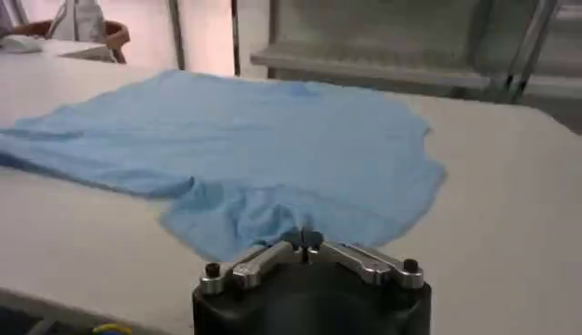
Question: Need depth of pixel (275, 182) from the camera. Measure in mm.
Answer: 338 mm.

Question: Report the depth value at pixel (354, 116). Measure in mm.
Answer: That's 521 mm.

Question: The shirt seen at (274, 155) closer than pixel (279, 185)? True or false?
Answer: False.

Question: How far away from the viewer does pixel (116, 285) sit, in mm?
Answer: 217 mm, roughly.

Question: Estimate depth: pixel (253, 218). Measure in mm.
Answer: About 282 mm.

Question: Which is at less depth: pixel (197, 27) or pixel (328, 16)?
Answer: pixel (328, 16)

